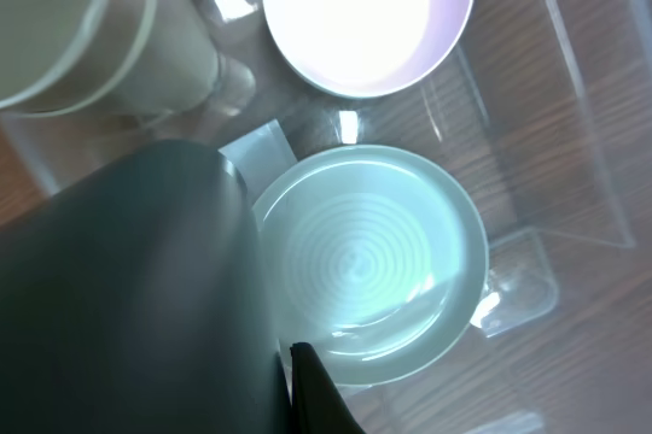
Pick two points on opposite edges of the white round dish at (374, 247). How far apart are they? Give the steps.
Real size: about 18.2 cm
Opposite edges: (354, 146), (400, 378)
Apparent size = sqrt((400 - 354)^2 + (378 - 146)^2) = 237 px
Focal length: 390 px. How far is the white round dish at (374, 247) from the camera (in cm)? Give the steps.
Depth = focal length * real size / apparent size = 390 * 18.2 / 237 = 29.9 cm
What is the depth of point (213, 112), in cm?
30.4
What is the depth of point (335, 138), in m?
0.306
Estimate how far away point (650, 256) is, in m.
0.321
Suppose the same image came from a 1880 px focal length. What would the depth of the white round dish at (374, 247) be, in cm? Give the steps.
Depth = focal length * real size / apparent size = 1880 * 18.2 / 237 = 144.4 cm
